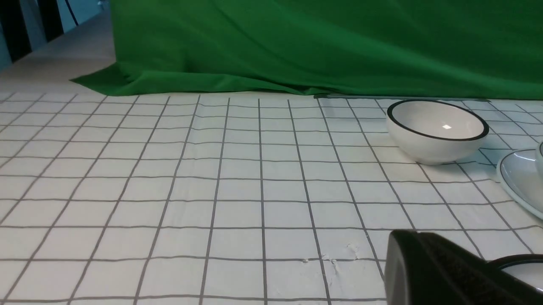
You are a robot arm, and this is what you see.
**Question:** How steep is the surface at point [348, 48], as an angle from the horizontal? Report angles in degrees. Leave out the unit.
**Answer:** 79

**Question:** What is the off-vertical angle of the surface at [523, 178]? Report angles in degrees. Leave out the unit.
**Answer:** 83

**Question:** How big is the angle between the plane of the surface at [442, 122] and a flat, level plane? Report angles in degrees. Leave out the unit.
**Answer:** 48

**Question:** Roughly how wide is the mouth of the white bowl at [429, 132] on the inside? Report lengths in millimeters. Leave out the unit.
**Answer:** 103

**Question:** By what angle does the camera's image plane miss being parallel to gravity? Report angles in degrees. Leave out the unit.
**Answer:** 31

